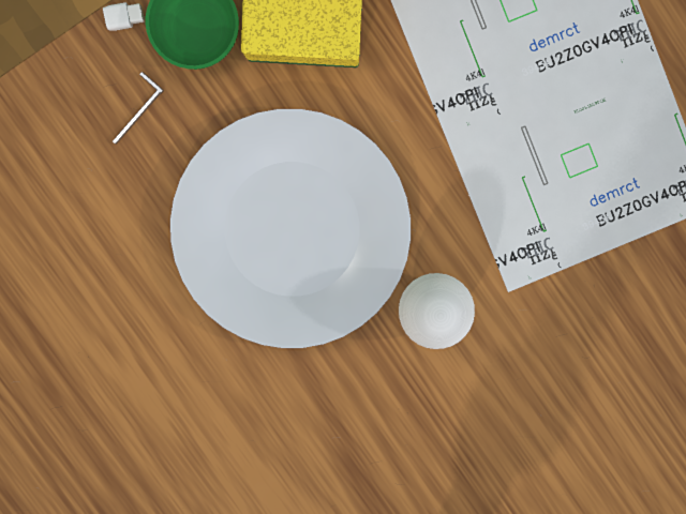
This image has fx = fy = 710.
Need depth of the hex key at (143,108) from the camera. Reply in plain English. Depth: 0.647 meters.
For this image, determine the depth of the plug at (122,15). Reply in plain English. Depth: 0.637 meters.
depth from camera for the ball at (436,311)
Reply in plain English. 0.588 meters, roughly.
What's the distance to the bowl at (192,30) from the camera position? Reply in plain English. Estimated at 0.642 meters.
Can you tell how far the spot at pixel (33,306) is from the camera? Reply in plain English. Estimated at 0.664 meters.
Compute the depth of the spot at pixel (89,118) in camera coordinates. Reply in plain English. Approximately 0.653 meters.
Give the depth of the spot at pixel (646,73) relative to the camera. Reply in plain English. I'd say 0.638 meters.
